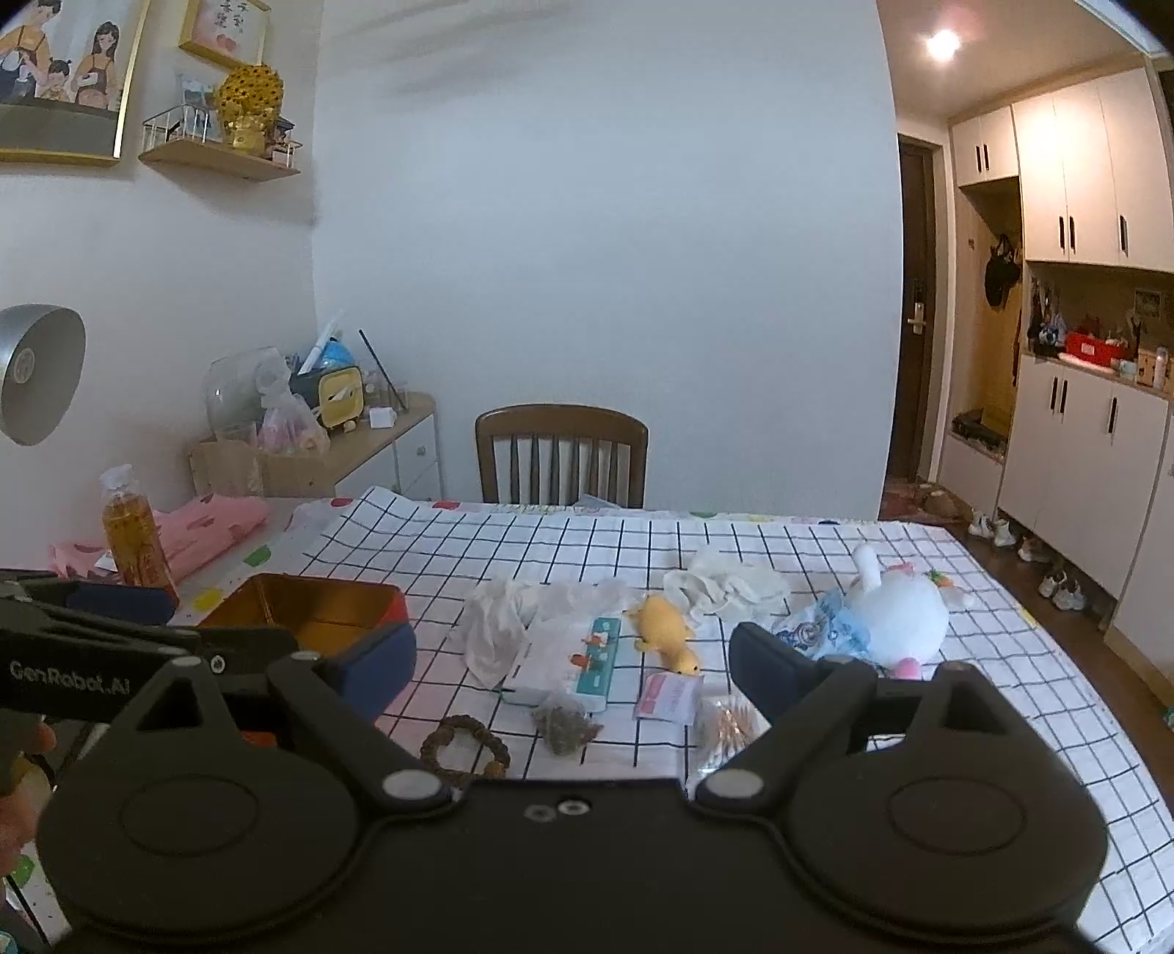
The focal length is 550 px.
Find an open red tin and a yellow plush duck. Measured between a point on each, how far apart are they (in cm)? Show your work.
Open red tin: at (392, 605), depth ≈ 45.8 cm
Yellow plush duck: at (664, 624), depth ≈ 48.8 cm
Offset across the image ≈ 24.4 cm
Depth offset = 48.8 - 45.8 = 3.0 cm
Distance = sqrt(offset across the image^2 + depth offset^2) = sqrt(24.4^2 + 3.0^2) = 24.6 cm
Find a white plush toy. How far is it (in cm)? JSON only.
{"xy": [899, 613], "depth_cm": 41.3}
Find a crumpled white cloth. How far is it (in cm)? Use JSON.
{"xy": [499, 624], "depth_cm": 50.3}
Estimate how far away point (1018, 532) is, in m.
2.102
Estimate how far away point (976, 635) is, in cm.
46.2
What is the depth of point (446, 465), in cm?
151.3
